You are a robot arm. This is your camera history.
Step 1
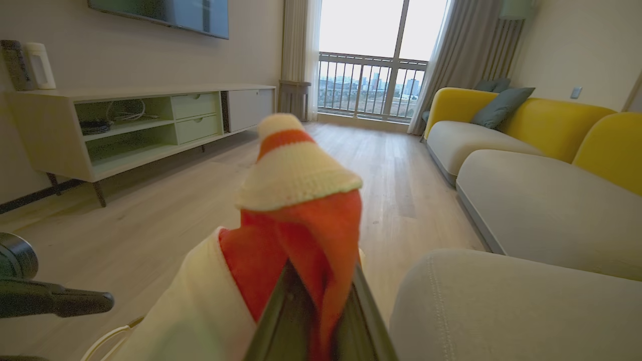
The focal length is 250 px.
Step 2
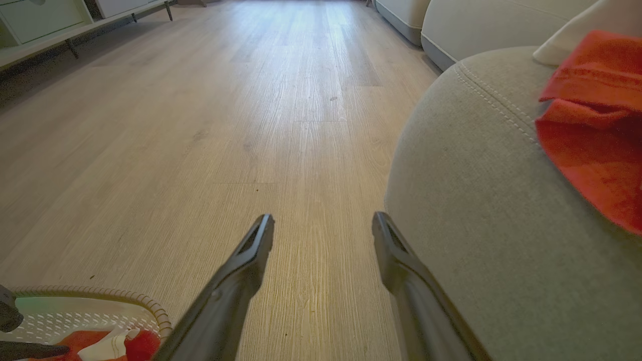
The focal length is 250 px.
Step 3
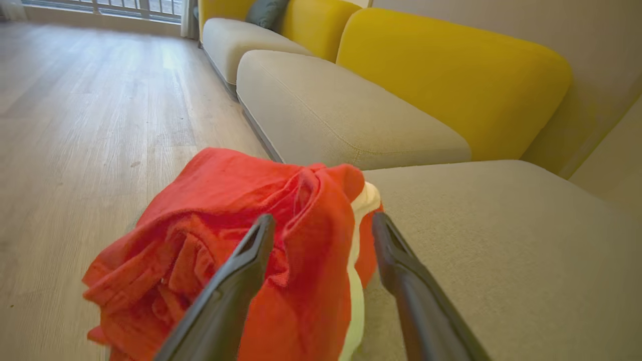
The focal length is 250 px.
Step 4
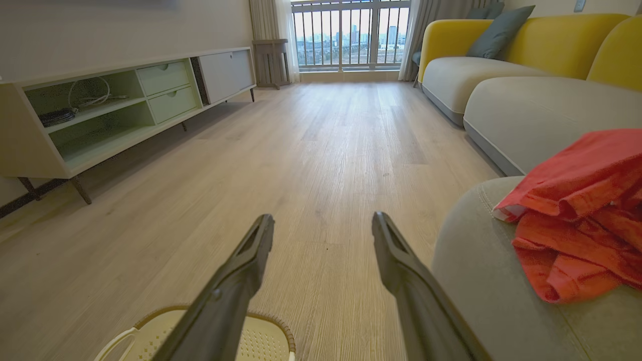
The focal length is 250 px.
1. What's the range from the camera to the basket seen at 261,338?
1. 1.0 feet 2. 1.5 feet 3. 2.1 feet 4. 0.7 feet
2. 1.5 feet
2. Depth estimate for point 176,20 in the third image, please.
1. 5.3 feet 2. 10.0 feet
2. 10.0 feet
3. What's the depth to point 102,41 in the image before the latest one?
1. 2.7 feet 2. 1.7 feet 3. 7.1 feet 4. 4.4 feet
3. 7.1 feet
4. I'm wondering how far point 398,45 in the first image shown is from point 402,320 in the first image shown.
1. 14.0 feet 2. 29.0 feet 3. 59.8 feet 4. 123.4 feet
1. 14.0 feet
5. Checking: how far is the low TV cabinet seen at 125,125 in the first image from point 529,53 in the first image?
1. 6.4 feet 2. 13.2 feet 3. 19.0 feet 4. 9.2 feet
2. 13.2 feet
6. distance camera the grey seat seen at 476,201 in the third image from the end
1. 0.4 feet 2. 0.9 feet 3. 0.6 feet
3. 0.6 feet
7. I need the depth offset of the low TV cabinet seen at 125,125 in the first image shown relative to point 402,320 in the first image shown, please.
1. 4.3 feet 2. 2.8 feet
2. 2.8 feet
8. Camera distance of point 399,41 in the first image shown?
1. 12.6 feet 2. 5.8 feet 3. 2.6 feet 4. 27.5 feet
1. 12.6 feet
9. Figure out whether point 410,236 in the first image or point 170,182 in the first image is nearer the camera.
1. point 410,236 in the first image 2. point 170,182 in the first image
1. point 410,236 in the first image
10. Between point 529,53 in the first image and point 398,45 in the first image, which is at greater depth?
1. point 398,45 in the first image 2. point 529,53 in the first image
1. point 398,45 in the first image
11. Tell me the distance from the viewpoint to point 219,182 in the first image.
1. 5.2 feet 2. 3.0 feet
1. 5.2 feet
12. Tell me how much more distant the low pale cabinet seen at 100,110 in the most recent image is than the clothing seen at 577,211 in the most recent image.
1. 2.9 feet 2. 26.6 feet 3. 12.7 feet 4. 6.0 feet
1. 2.9 feet
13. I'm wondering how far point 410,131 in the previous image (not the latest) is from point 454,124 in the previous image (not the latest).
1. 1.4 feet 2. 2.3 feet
1. 1.4 feet
